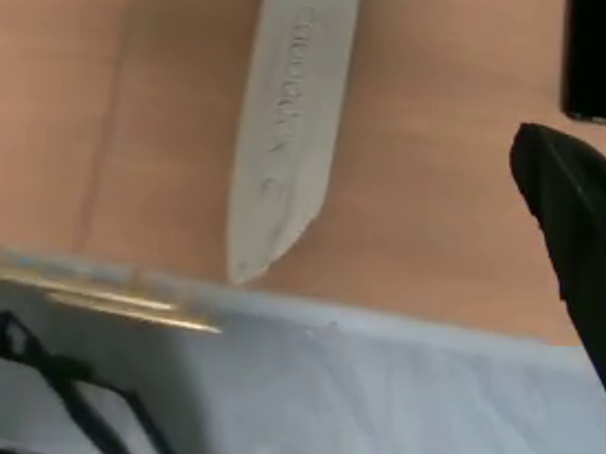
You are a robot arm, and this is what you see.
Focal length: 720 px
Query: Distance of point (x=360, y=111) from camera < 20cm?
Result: No.
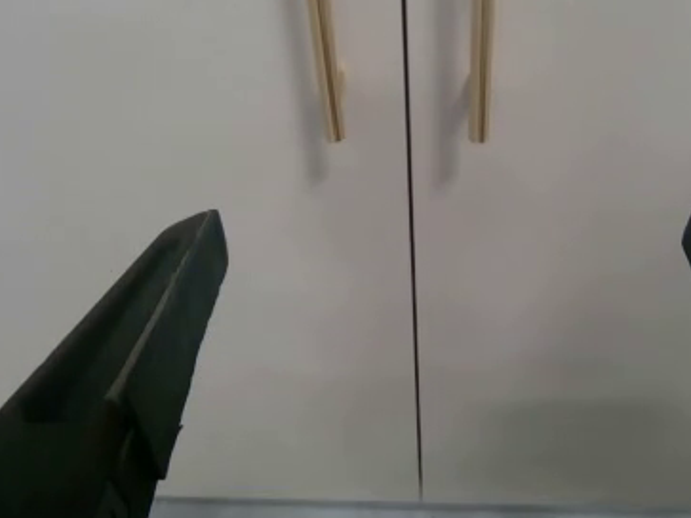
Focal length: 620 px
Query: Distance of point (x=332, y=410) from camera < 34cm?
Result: No.
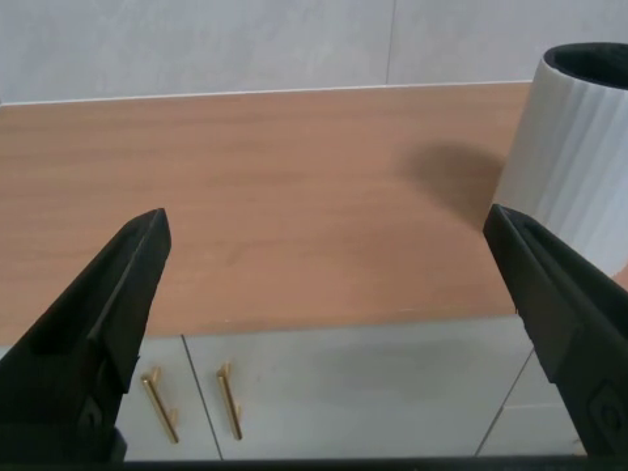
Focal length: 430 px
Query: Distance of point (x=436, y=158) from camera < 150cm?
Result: Yes.
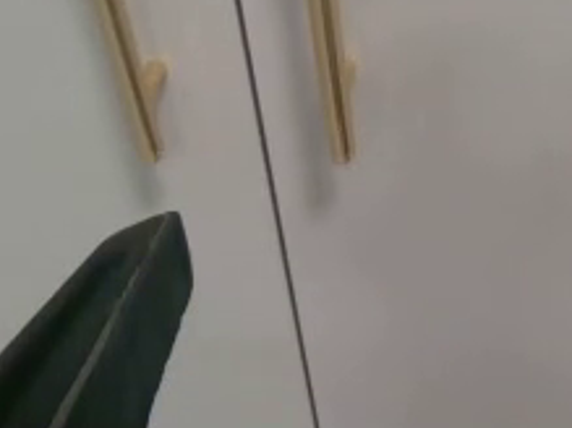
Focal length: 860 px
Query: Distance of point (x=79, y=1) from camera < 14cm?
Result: No.
